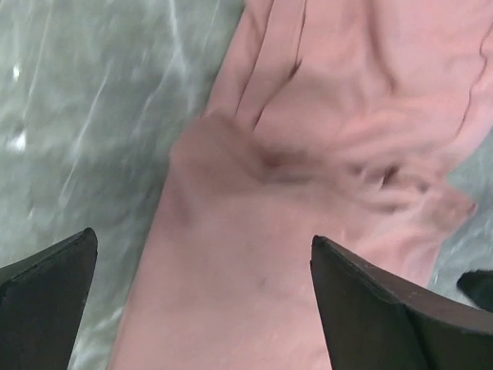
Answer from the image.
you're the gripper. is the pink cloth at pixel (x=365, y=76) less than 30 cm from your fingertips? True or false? true
